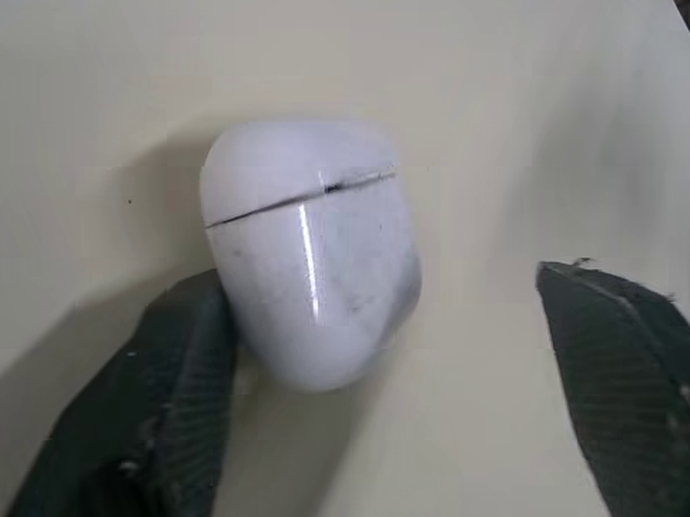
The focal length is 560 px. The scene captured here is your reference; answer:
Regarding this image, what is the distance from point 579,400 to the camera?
0.084 m

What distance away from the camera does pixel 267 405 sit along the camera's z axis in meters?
0.098

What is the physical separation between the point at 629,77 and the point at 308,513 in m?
0.310

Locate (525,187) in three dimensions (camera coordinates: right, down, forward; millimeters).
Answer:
(62, -24, 191)

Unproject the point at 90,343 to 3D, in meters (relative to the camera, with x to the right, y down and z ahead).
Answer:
(-0.038, 0.013, 0.085)

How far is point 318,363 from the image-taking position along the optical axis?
0.278ft

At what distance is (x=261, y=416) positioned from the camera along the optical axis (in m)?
0.097

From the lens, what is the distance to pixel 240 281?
0.281 ft

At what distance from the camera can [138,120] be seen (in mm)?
99

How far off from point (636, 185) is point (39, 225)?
0.267 metres

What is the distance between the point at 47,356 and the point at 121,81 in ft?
0.161

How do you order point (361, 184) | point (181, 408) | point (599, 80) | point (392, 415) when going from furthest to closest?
point (599, 80) → point (392, 415) → point (361, 184) → point (181, 408)

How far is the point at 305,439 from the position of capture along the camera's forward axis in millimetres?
103

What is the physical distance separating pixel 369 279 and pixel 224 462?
34 millimetres

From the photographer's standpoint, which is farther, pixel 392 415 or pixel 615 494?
pixel 392 415

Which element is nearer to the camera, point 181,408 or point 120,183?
point 181,408

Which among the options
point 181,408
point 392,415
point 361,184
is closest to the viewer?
point 181,408

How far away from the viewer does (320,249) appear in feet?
0.273

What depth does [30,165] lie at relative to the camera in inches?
3.43

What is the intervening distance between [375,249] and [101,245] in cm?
4.3

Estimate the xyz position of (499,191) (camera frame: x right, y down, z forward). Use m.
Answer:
(0.049, -0.021, 0.177)
